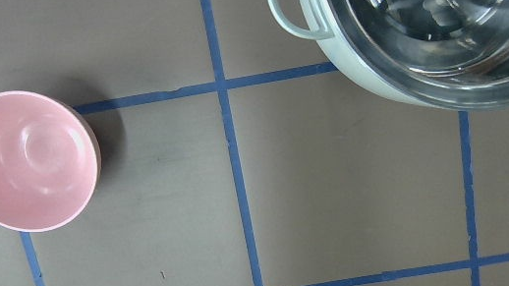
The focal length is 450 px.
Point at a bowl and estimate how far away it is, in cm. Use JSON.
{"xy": [27, 153], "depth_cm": 46.6}
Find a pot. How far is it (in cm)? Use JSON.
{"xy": [434, 16], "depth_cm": 40.3}
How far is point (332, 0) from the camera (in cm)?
32.3
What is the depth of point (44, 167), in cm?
47.0
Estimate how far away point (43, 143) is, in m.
0.47
